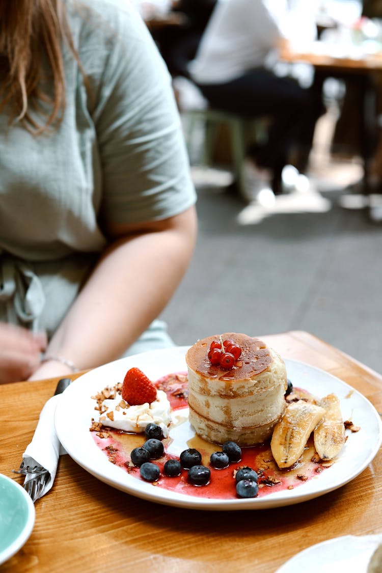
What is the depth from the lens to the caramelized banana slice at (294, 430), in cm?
72.5
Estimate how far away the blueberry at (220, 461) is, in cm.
68.2
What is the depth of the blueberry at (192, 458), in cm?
67.8
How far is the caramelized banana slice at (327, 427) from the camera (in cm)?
72.1
